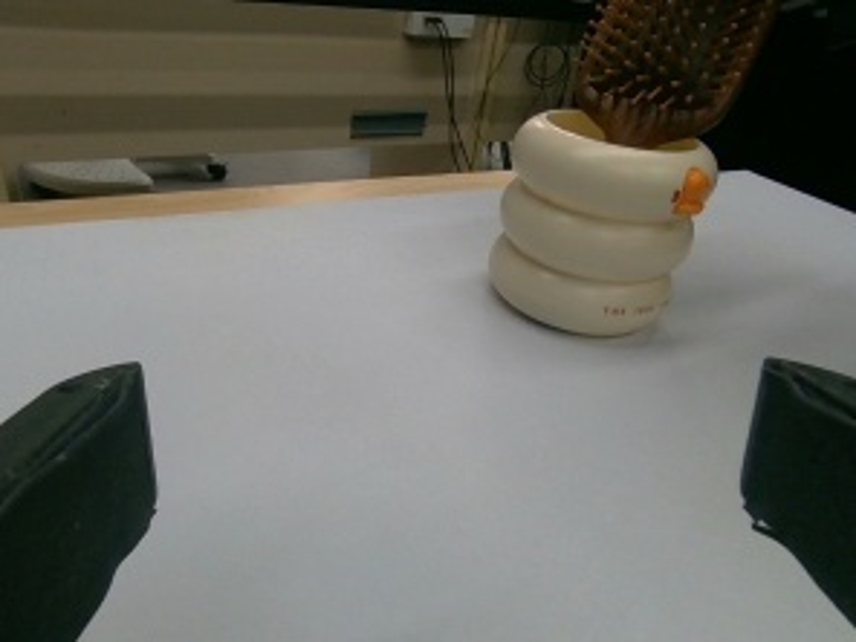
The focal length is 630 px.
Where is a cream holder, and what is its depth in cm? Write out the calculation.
Position in the image: (600, 200)
Edges: (573, 332), (618, 146)
Span in the image = √((618 - 573)² + (332 - 146)²) = 191 px
Physical span ≈ 9.4 cm
Depth = focal length × physical span / span in the image = 630 × 9.4 / 191 = 31.0 cm
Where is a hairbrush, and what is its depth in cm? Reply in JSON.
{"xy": [669, 56], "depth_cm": 30.2}
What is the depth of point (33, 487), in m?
0.064
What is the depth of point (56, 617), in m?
0.068
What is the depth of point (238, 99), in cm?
141.0
